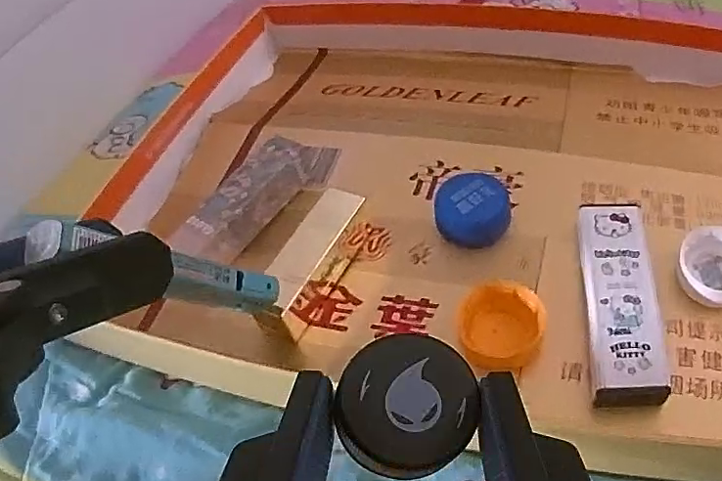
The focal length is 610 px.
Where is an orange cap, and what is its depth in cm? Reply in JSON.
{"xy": [499, 315], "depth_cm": 20.4}
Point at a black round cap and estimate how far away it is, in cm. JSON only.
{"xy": [407, 403], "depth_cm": 11.5}
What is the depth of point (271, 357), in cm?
21.2
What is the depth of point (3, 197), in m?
0.286
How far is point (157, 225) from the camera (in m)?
0.265
